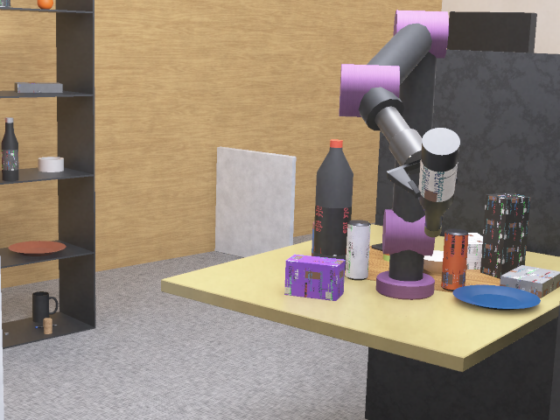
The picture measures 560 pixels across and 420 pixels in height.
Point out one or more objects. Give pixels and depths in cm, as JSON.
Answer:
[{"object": "bottle", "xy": [437, 176], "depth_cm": 149.0}]

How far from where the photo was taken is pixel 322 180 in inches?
85.83

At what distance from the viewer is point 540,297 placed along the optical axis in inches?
80.31

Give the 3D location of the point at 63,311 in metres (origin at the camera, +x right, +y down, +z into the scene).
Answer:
(-0.916, 0.428, 3.909)

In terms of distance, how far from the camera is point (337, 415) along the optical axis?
9.742 feet

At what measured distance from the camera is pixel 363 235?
6.945 feet

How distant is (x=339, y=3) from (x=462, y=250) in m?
3.728

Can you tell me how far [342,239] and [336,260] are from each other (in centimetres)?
20.2

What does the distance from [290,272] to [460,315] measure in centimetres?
36.9

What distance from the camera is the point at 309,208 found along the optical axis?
5.632 m

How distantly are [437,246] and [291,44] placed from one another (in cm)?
300.1

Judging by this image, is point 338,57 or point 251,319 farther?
point 338,57

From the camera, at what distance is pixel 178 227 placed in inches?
194.59

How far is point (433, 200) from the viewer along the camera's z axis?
1539 millimetres

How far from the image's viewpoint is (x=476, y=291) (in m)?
2.046

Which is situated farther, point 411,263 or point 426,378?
point 426,378

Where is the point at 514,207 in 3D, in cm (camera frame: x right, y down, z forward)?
(55.3, -0.5, 217.5)

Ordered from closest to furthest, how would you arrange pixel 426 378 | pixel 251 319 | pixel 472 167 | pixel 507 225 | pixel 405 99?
pixel 405 99 < pixel 507 225 < pixel 472 167 < pixel 426 378 < pixel 251 319
